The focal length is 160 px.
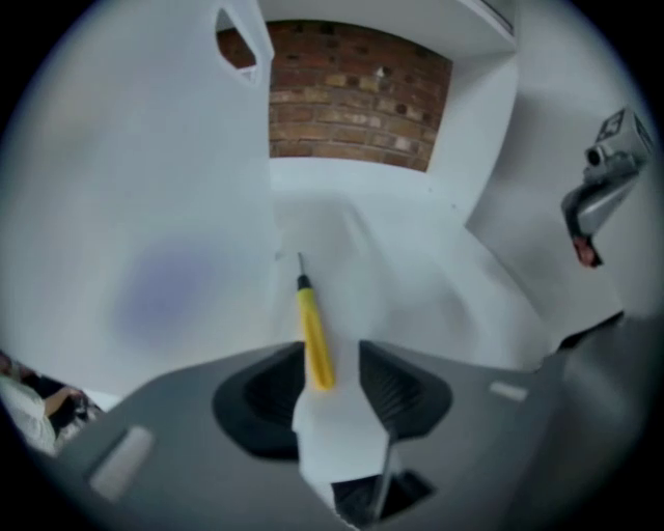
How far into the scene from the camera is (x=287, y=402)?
0.072 m

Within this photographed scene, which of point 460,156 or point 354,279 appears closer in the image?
point 354,279

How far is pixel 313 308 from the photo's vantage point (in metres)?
0.155

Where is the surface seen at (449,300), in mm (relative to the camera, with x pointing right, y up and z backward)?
(159, -45, -183)

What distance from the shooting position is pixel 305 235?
0.837 feet

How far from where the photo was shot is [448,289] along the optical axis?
0.643ft

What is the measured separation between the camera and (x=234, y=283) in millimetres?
173

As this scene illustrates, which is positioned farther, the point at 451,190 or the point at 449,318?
the point at 451,190

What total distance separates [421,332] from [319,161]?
495mm

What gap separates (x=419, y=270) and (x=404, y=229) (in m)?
0.116

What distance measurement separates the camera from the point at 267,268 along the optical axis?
0.645 ft

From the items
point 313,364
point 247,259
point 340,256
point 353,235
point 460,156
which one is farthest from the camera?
point 460,156

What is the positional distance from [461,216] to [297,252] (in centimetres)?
45.9

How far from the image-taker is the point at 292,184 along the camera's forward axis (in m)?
0.440

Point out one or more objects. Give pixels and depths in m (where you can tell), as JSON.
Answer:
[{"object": "pen", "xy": [313, 342], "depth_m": 0.133}, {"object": "wall", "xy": [352, 94]}]

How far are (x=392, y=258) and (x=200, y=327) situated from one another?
26.5 centimetres

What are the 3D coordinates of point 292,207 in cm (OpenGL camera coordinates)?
(-9.1, 13.2, -32.7)

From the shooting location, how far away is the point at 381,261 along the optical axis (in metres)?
0.225
